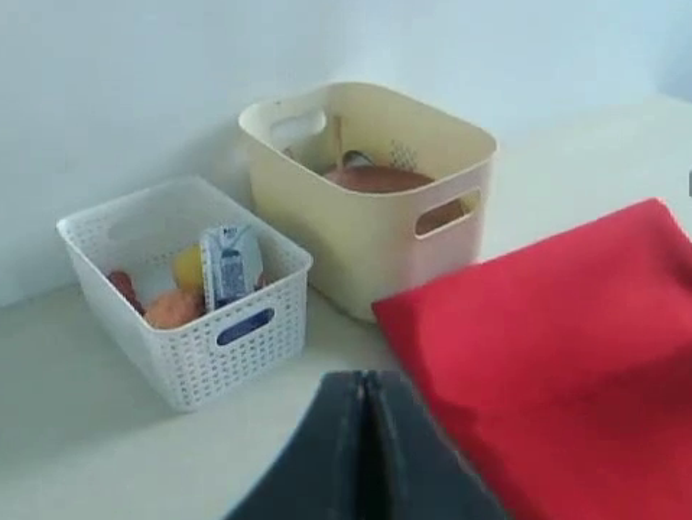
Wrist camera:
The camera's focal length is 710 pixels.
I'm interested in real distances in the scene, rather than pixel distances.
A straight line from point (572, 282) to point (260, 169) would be 0.317 meters long.
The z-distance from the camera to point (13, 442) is 0.555 meters.
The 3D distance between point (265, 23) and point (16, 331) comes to 0.372 meters.
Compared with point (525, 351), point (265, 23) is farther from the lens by 0.092 meters.
